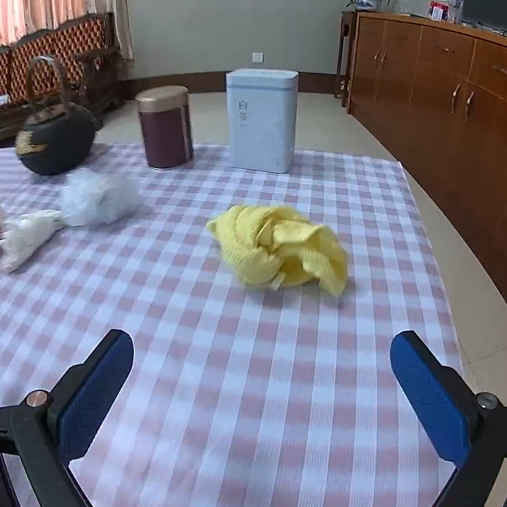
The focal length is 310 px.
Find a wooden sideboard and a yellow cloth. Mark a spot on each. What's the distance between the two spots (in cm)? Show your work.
Wooden sideboard: at (435, 83), depth ≈ 102.0 cm
Yellow cloth: at (272, 247), depth ≈ 21.7 cm
Difference in the image plane ≈ 98.5 cm
Depth difference = 102.0 - 21.7 = 80.3 cm
Total distance = √(difference in the image plane² + depth difference²) = √(98.5² + 80.3²) = 127.1 cm
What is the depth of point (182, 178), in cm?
38.0
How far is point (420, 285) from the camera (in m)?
0.247
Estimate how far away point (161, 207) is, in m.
0.331
